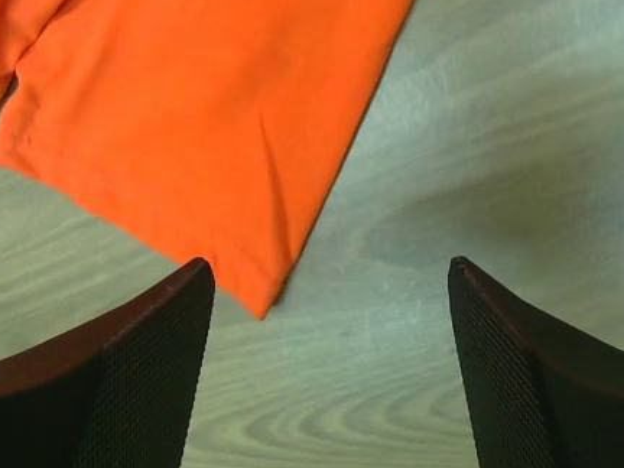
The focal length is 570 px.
Prompt: Which has the larger distance to the camera, the point at (140, 214) or the point at (289, 162)?
(A) the point at (289, 162)
(B) the point at (140, 214)
Response: B

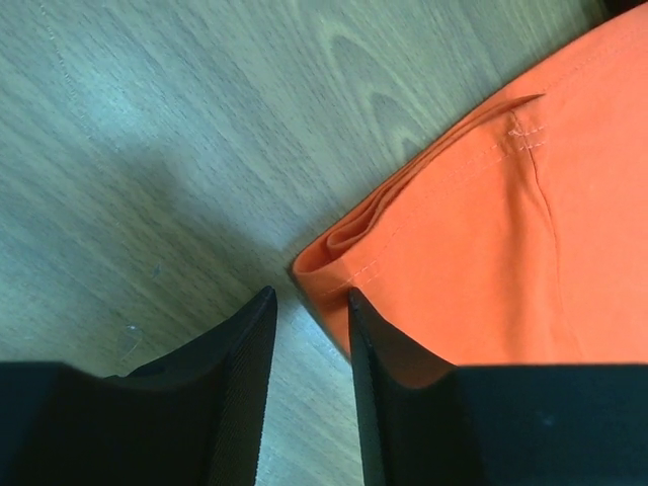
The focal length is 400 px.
Prompt: Which has the larger distance to the camera, the point at (482, 47) or the point at (16, 219)?
(A) the point at (16, 219)
(B) the point at (482, 47)
Response: B

